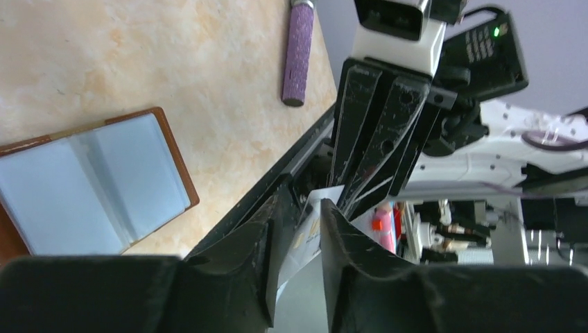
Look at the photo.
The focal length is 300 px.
Say whether the surface at (381, 37) is located less than 30 centimetres from the camera that shot this.
1) No
2) Yes
2
I'm trying to figure out if the surface at (78, 106) or the surface at (312, 171) is closer to the camera. Which?
1) the surface at (78, 106)
2) the surface at (312, 171)
1
whats closer to the camera the surface at (433, 69) or the surface at (403, 225)
1) the surface at (403, 225)
2) the surface at (433, 69)
2
